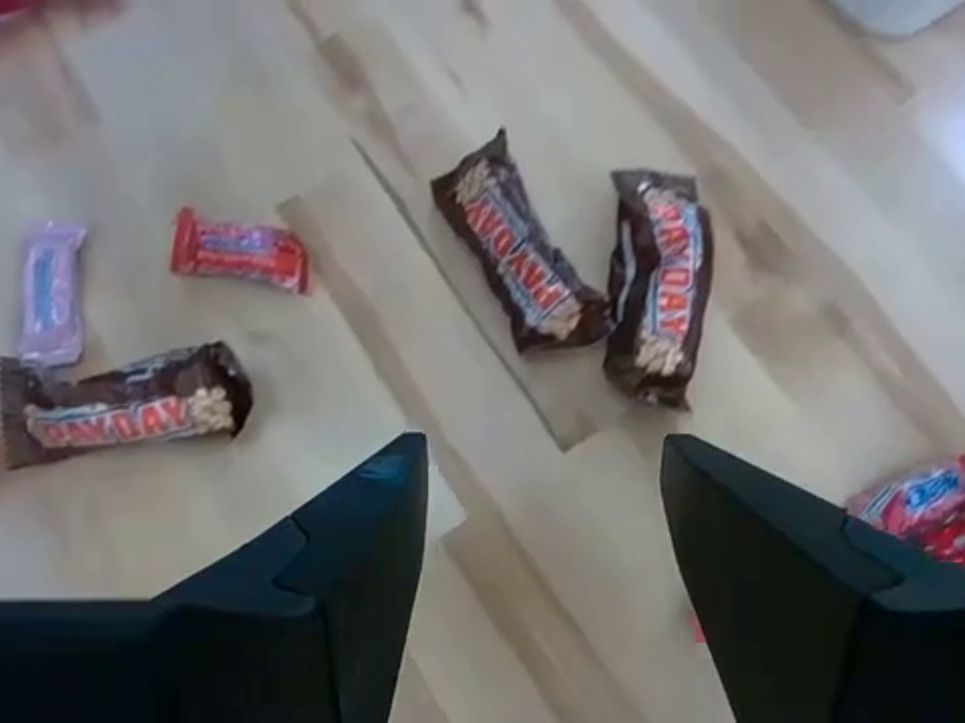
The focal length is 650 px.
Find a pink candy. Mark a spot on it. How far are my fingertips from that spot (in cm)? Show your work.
Where the fingertips would meet: pixel (564, 475), depth ≈ 10.9 cm
Pink candy: pixel (53, 314), depth ≈ 26.0 cm
Ahead = object depth - fingertip depth = 26.0 - 10.9 = 15.1 cm
Right of the fingertips ≈ -19.1 cm
Down from the fingertips ≈ -3.9 cm
Total distance = √(ahead² + right² + down²) = √(15.1² + (-19.1)² + (-3.9)²) = 24.7 cm
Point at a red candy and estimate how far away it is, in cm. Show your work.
Pixel: (218, 250)
Edges: (176, 239), (307, 260)
Apparent size = √((307 - 176)² + (260 - 239)²) = 133 px
Actual size ≈ 5.5 cm
Distance from the camera = focal length × actual size / apparent size = 650 × 5.5 / 133 = 26.9 cm
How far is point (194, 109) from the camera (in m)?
0.290
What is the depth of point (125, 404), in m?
0.230
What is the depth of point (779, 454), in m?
0.252
